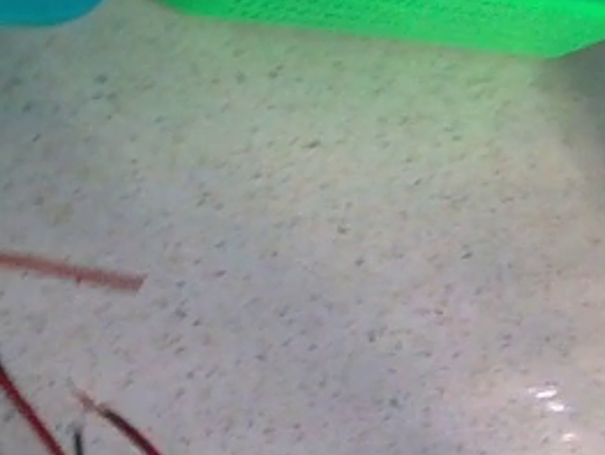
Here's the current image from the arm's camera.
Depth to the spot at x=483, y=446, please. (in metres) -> 0.429 m
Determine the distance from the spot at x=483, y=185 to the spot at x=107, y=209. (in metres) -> 0.226 m
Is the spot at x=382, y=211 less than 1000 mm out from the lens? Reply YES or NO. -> YES
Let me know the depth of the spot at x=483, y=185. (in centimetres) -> 50.0 cm
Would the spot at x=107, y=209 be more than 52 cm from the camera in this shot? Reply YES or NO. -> NO
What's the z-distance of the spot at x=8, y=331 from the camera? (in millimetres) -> 318 mm
